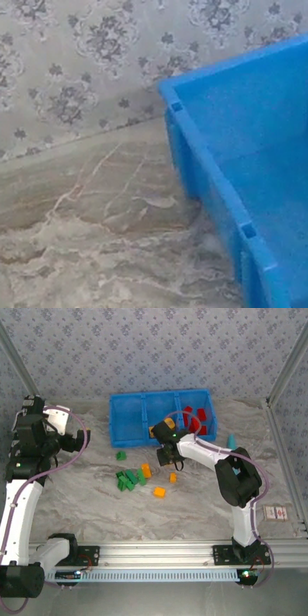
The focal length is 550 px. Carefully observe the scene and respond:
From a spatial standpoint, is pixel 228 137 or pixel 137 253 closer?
pixel 137 253

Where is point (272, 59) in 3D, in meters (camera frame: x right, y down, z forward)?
(0.102, -0.080, 0.481)

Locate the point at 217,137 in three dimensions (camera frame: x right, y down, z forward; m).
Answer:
(0.060, -0.015, 0.520)

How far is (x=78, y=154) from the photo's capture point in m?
0.594

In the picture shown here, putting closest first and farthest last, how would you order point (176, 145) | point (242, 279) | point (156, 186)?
1. point (242, 279)
2. point (176, 145)
3. point (156, 186)

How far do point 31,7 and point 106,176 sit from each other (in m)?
0.173

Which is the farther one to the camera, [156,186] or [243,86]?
[156,186]

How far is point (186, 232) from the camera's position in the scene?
50.0 cm

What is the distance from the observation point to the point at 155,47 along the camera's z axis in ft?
1.893

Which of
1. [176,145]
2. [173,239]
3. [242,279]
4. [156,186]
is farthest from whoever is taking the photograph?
[156,186]

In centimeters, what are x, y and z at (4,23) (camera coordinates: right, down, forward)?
(-13.5, -11.7, 52.0)

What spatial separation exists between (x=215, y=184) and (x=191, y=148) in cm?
4.3

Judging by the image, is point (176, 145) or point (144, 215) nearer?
point (176, 145)

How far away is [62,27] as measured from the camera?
1.759ft

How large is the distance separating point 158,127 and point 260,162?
0.128 metres

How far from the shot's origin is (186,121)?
43.6 cm

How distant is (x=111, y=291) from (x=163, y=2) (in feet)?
0.911

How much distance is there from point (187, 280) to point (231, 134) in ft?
0.480

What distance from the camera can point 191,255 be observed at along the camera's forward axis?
18.98 inches

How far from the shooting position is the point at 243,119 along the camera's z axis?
20.29 inches

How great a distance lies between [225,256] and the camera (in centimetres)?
47.5

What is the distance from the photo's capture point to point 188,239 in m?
0.495

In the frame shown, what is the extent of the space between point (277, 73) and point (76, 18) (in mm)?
194
